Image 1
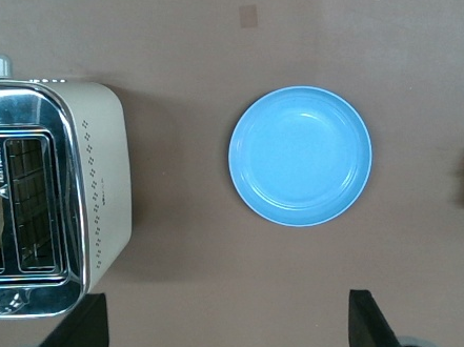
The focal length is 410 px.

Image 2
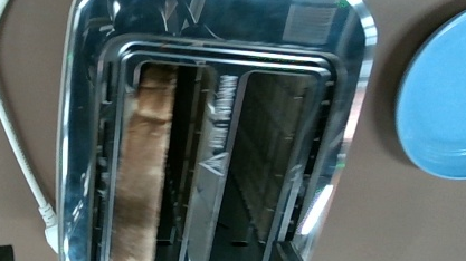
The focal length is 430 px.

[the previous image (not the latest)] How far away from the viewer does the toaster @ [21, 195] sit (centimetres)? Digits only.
42.6
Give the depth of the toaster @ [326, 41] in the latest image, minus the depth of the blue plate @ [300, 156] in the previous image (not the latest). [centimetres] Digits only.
-37.5
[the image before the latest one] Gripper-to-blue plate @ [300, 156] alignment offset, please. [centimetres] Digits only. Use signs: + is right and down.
[7.1, -1.2]
